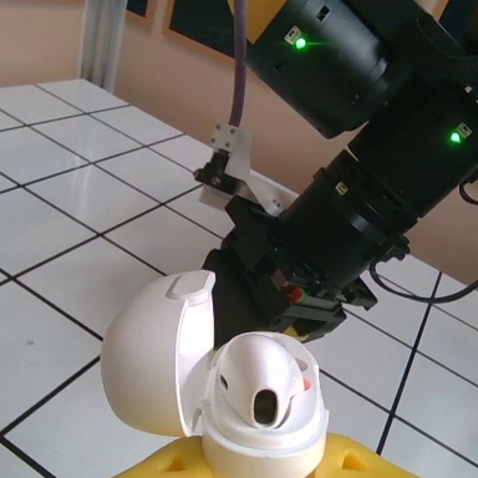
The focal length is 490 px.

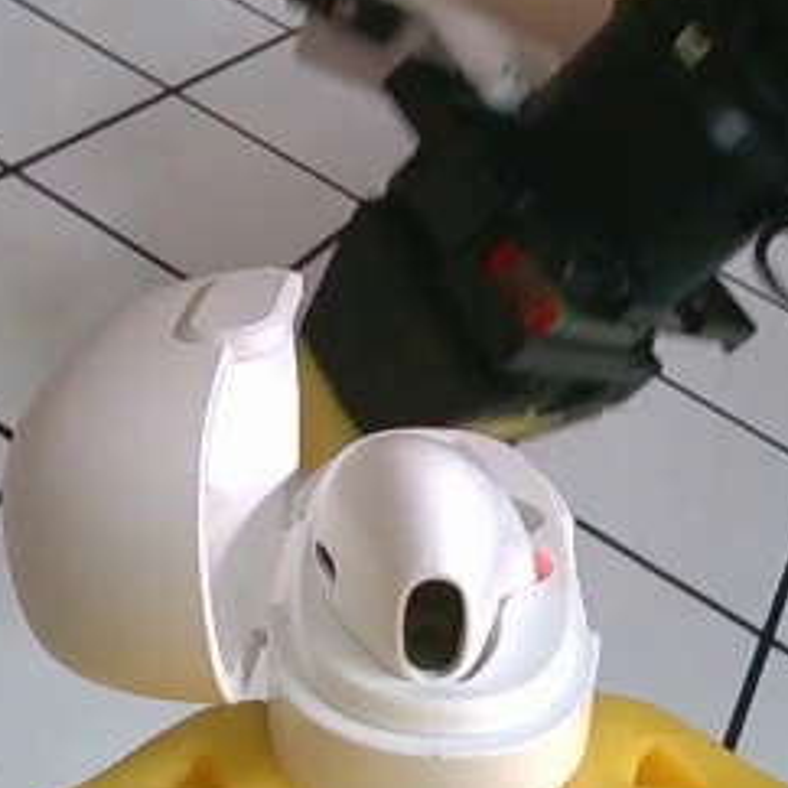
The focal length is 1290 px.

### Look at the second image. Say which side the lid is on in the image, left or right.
Left

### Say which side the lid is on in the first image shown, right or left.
Left

